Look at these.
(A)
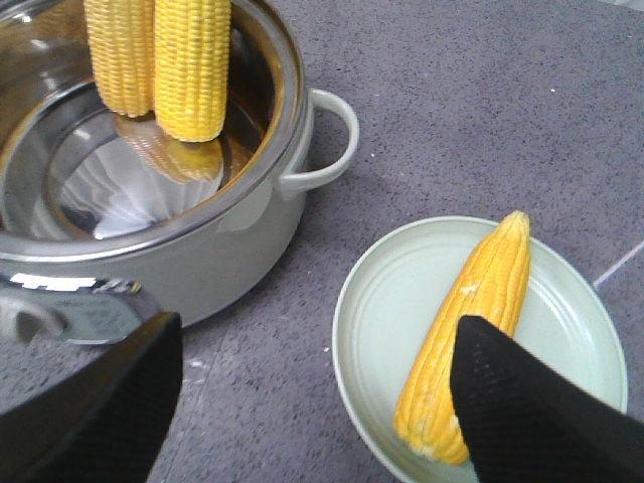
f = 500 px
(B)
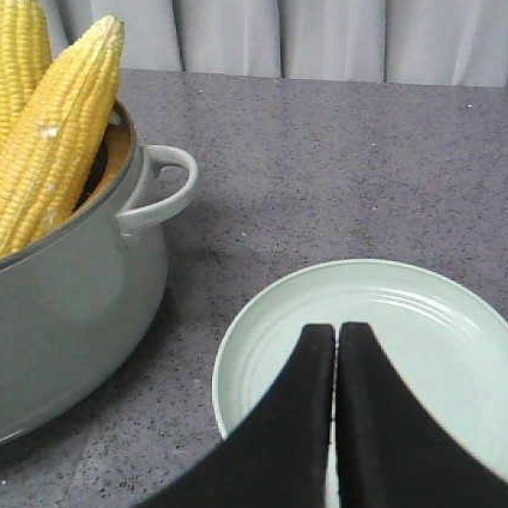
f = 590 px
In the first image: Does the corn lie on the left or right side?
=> Left
